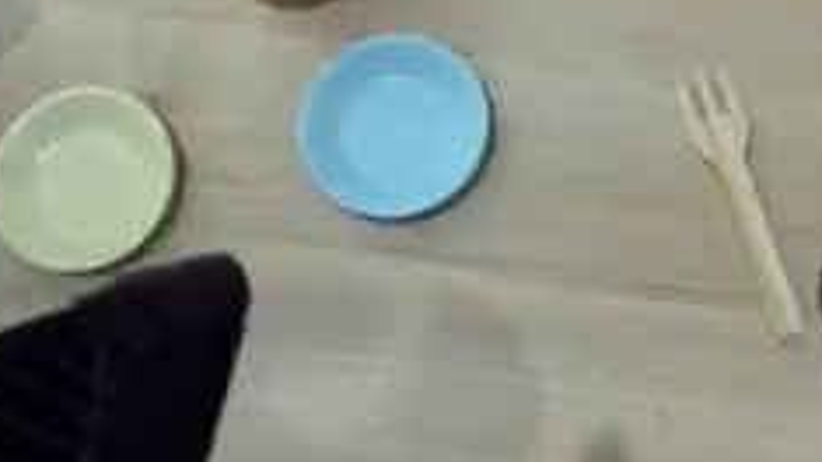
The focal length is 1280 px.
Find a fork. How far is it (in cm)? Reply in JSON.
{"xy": [711, 113], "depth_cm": 51.9}
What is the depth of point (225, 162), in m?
0.537
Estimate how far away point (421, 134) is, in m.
0.526
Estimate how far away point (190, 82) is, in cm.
54.8
